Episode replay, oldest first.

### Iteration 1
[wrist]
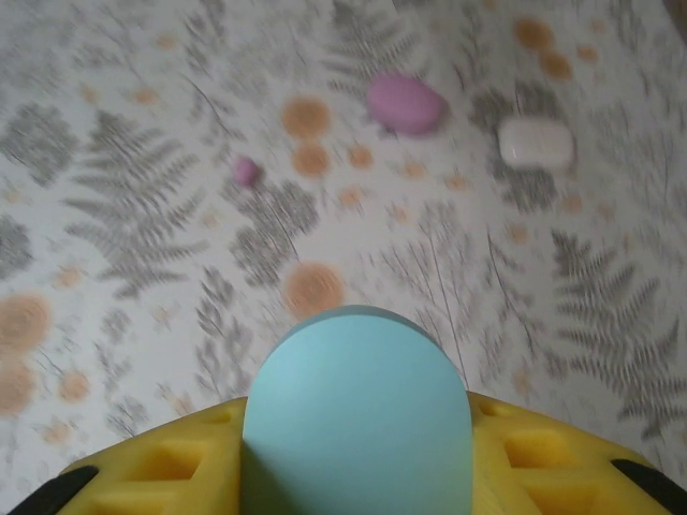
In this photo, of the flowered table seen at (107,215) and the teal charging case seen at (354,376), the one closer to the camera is the teal charging case.
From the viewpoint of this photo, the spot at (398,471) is 7 centimeters away.

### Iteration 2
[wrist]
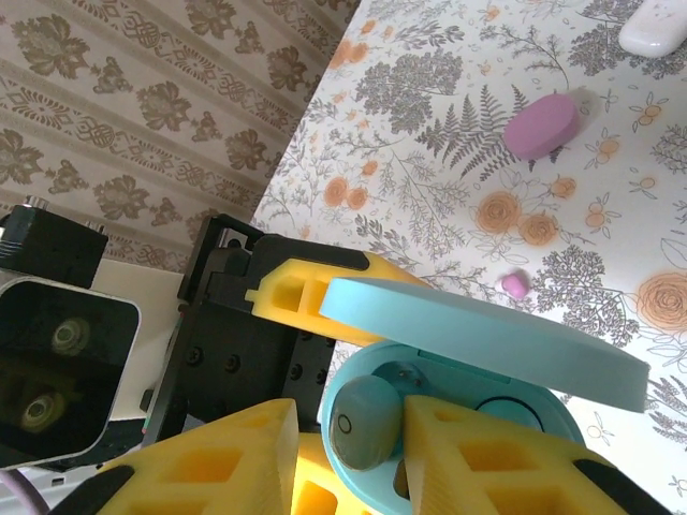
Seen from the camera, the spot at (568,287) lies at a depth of 33 centimeters.

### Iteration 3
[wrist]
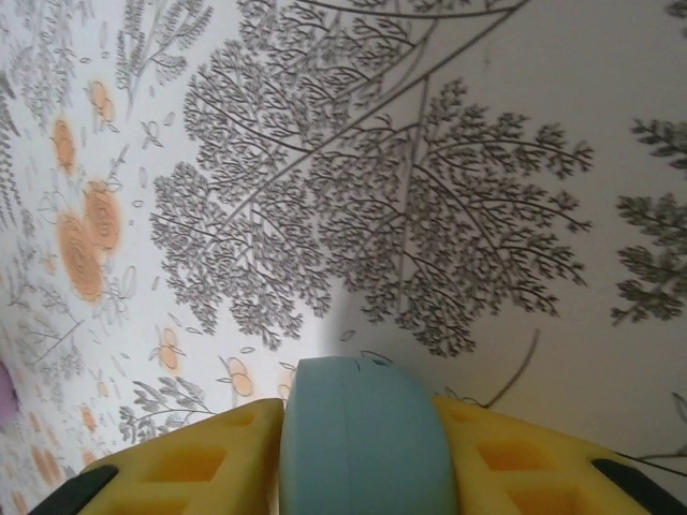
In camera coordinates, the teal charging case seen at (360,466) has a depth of 7 centimeters.

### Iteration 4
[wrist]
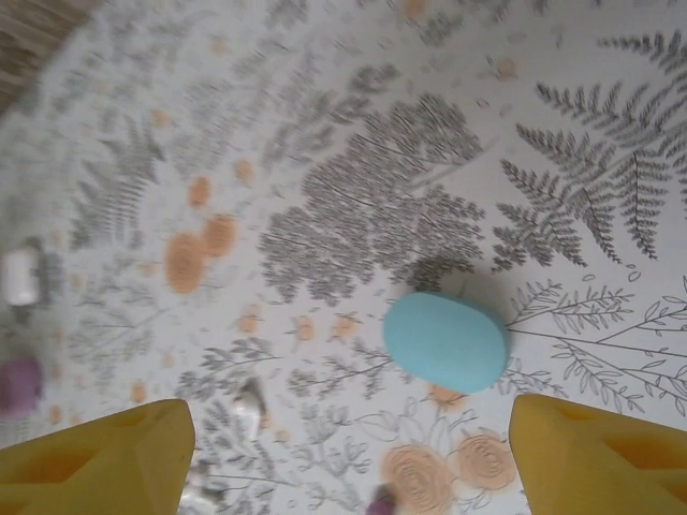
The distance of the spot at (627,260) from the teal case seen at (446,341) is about 8 centimeters.
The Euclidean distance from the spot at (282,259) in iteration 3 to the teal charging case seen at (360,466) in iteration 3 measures 7 centimeters.

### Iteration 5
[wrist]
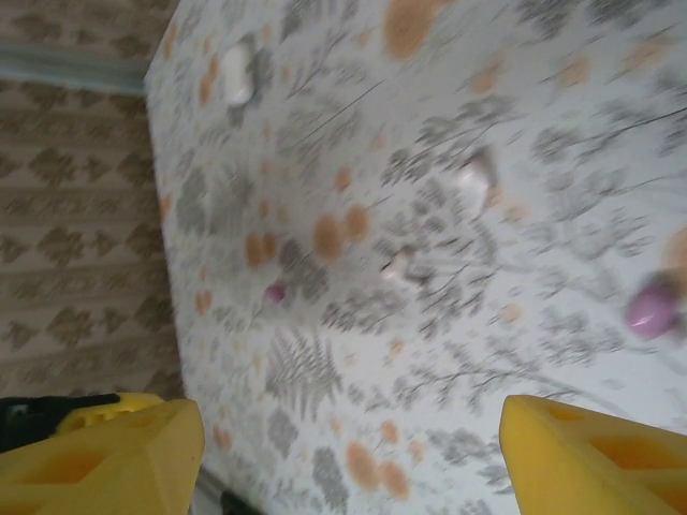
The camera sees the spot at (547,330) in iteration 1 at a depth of 30 centimeters.

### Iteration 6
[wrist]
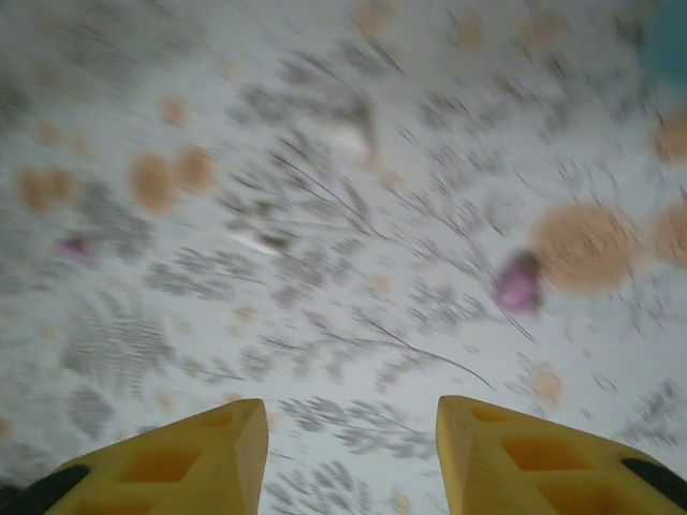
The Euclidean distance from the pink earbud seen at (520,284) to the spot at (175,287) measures 22 centimeters.
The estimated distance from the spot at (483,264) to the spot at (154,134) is 22 centimeters.
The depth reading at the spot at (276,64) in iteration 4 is 28 centimeters.
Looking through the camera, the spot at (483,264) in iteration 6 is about 20 centimeters away.
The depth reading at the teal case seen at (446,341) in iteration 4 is 19 centimeters.
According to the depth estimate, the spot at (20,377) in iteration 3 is 34 centimeters from the camera.
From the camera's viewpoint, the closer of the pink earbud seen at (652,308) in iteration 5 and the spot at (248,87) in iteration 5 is the pink earbud seen at (652,308) in iteration 5.
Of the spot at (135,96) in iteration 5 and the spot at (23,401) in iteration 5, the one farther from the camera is the spot at (135,96) in iteration 5.
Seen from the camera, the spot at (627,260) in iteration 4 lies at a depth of 18 centimeters.
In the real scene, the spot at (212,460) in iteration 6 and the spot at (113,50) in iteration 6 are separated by 30 centimeters, point to point.
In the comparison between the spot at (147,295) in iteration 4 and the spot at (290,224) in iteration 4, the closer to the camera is the spot at (290,224) in iteration 4.
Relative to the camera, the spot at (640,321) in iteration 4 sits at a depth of 17 centimeters.
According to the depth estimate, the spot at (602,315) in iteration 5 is 19 centimeters from the camera.
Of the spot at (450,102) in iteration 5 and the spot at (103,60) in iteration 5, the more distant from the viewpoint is the spot at (103,60) in iteration 5.
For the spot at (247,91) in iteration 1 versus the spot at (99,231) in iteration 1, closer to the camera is the spot at (99,231) in iteration 1.
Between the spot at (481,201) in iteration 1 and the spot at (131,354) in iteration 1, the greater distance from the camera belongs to the spot at (481,201) in iteration 1.
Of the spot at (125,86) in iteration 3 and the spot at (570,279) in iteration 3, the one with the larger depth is the spot at (125,86) in iteration 3.
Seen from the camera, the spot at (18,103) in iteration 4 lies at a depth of 46 centimeters.
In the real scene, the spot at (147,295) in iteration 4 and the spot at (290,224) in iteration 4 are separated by 15 centimeters, point to point.
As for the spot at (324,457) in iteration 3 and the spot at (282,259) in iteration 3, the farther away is the spot at (282,259) in iteration 3.
